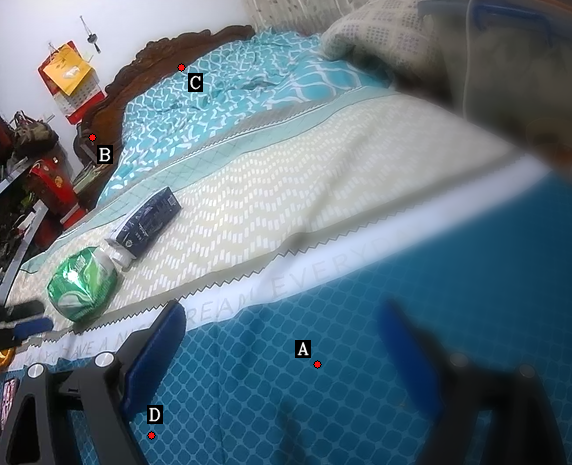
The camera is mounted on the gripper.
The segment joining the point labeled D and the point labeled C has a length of 227 cm.
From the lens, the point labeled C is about 174 cm away.
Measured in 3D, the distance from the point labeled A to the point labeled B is 233 cm.
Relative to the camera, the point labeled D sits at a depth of 15 cm.
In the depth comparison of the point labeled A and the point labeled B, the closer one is the point labeled A.
